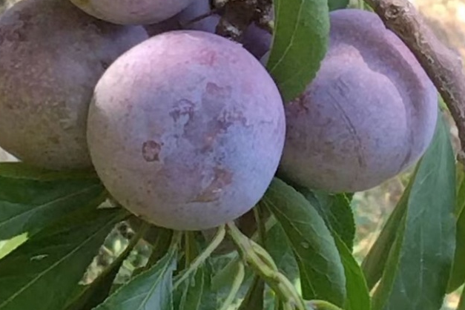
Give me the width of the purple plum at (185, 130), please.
Maybe 4.8 cm.
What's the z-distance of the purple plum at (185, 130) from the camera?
Estimated at 34.4 cm.
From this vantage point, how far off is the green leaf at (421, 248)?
I'd say 45.1 cm.
